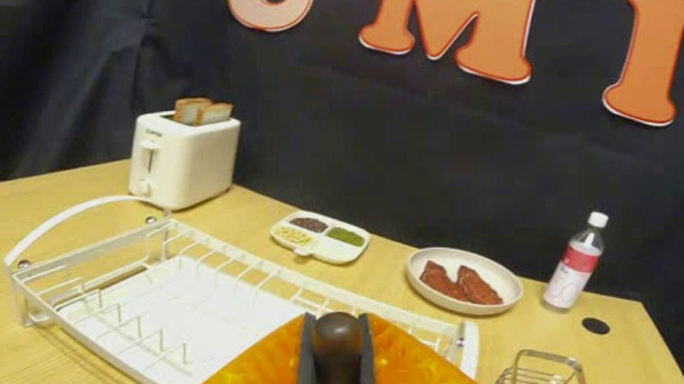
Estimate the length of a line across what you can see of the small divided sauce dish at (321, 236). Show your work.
Real size: about 14.4 cm
Edges: (275, 225), (364, 251)
Apparent size = sqrt((364 - 275)^2 + (251 - 225)^2) = 93 px
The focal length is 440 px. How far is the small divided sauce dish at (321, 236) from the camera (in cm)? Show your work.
Depth = focal length * real size / apparent size = 440 * 14.4 / 93 = 68.1 cm
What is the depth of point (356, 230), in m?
0.72
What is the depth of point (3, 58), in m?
0.74
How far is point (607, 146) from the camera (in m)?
0.67
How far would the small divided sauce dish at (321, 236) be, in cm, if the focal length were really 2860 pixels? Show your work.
Depth = focal length * real size / apparent size = 2860 * 14.4 / 93 = 442.8 cm
